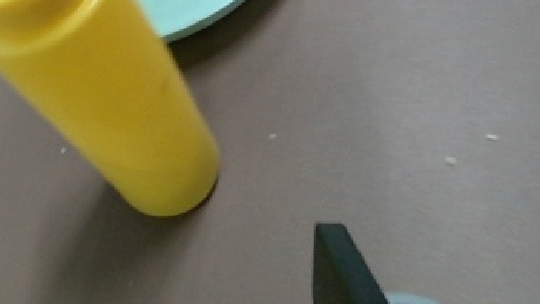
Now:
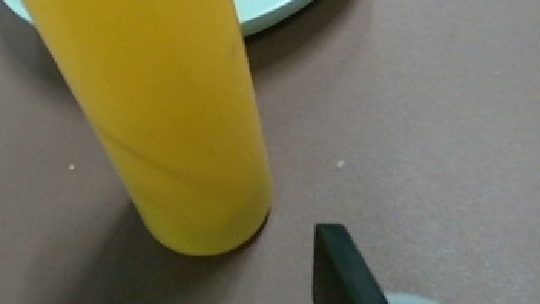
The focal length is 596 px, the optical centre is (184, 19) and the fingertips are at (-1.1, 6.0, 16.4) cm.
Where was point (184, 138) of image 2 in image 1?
[138, 149]
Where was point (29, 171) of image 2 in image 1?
[29, 155]
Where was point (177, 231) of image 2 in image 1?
[146, 201]
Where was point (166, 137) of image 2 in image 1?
[126, 150]
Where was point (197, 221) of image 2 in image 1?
[159, 194]
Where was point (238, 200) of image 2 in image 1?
[188, 178]
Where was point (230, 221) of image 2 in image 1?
[186, 192]
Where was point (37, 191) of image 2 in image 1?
[37, 172]
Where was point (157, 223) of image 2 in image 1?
[130, 196]
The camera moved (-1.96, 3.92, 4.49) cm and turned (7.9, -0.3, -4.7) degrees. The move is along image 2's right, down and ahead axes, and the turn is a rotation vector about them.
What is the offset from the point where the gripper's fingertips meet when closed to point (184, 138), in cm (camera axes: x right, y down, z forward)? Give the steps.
Same point in image 1: (138, 149)
Lens distortion: small
With the camera's turn undone = (138, 149) rotated by (-7.9, 0.3, 4.7) degrees = (125, 234)
Shift in y = 234 − 138 = 96 px
Pixels from centre = 234 − 19 = 215 px
Depth = (focal length × move down − pixels from centre × move ahead) ÷ shift = (596 × 3.92 − 215 × 4.49) ÷ 96 = (2336.32 − 965.35) ÷ 96 = 1370.97 ÷ 96 = 14.3 cm
Right of the camera = (x − centre x) × depth ÷ focal length = (184 − 184) × 14.3 ÷ 596 = 0.0 cm
Down from the camera = (y − centre y) × depth ÷ focal length = (138 − 19) × 14.3 ÷ 596 = 2.9 cm
Offset = (right, down, depth) − fingertips = (0.0, 2.9, 14.3) − (-1.1, 6.0, 16.4) = (1.1, -3.1, -2.1) cm
Between the fingers? no
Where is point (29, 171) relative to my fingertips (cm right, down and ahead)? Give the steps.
Same point in image 1: (29, 155)
Lens distortion: small
With the camera's turn undone = (29, 155) rotated by (-7.9, 0.3, 4.7) degrees = (12, 231)
Shift in y = 231 − 171 = 60 px
Pixels from centre = 231 − 19 = 212 px
Depth = (focal length × move down − pixels from centre × move ahead) ÷ shift = (596 × 3.92 − 212 × 4.49) ÷ 60 = (2336.32 − 951.88) ÷ 60 = 1384.44 ÷ 60 = 23.1 cm
Right of the camera = (x − centre x) × depth ÷ focal length = (29 − 184) × 23.1 ÷ 596 = -6.0 cm
Down from the camera = (y − centre y) × depth ÷ focal length = (171 − 19) × 23.1 ÷ 596 = 5.9 cm
Offset = (right, down, depth) − fingertips = (-6.0, 5.9, 23.1) − (-1.1, 6.0, 16.4) = (-4.9, -0.1, 6.7) cm
Between the fingers? no
